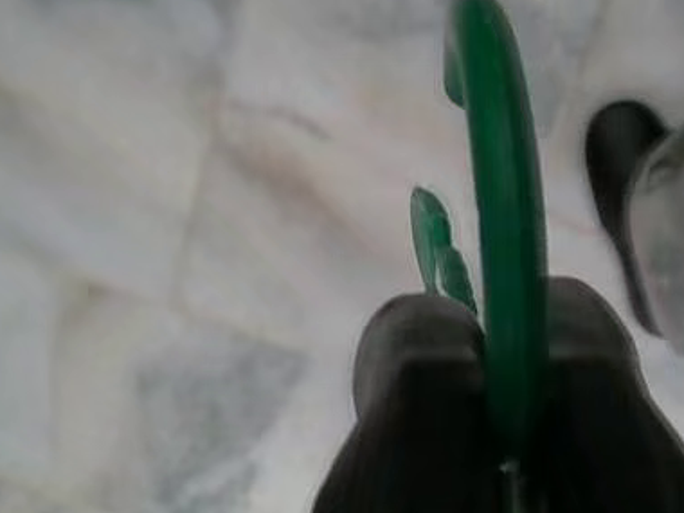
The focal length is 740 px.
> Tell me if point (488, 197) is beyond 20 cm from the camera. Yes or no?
No.
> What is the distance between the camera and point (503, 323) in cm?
6.7
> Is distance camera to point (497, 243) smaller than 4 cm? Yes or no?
No.
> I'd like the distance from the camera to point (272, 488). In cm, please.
73.5
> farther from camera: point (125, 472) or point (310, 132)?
point (125, 472)
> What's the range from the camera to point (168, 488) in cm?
77.6
